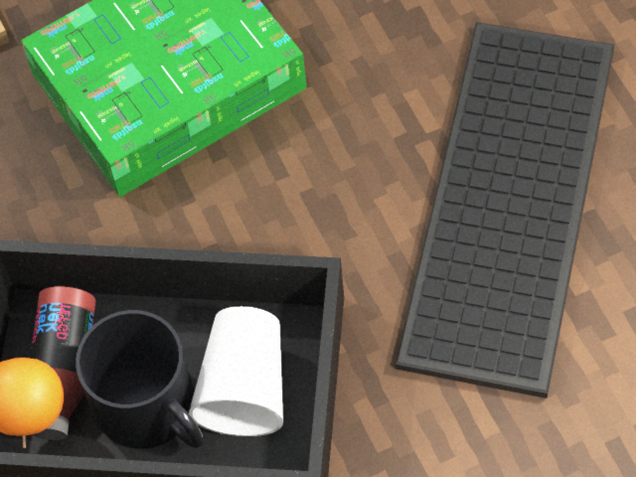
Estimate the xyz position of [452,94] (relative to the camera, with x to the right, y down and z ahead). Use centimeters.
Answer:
(12.4, -13.2, 165.7)

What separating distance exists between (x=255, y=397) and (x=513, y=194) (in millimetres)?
313

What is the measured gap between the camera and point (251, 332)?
4.835 feet

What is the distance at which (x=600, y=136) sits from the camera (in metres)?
1.627

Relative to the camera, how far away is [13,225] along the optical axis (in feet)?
5.301

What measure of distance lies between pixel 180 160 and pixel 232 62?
10.1 centimetres

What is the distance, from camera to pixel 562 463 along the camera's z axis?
4.854 ft

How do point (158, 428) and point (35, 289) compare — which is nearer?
point (158, 428)

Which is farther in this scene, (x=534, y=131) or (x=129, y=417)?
(x=534, y=131)

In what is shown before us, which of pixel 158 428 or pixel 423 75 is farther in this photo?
pixel 423 75

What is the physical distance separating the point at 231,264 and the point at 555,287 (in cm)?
27.8

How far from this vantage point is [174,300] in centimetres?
156.7

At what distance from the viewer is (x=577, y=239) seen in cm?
157.8

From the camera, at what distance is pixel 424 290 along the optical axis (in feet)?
5.063

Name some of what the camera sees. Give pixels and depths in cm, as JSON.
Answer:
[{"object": "mug", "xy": [136, 374], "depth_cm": 153.1}, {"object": "box", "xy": [162, 78], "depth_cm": 161.3}]

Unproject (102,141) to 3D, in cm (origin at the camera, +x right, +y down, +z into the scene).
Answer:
(-18.9, -8.5, 158.4)

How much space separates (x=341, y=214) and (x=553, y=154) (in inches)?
7.70

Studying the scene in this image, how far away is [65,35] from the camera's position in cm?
164.1
